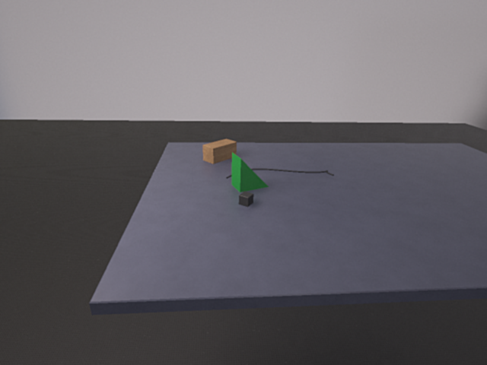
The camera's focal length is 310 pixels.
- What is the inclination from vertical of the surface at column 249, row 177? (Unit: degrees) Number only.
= 0
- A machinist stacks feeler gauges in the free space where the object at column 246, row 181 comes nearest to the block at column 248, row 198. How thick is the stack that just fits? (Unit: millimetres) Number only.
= 53
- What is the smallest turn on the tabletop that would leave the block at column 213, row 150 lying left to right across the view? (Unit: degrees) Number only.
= 47
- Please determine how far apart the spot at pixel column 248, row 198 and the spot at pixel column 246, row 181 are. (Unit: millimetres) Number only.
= 99
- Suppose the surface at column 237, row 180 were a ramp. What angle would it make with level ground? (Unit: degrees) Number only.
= 90
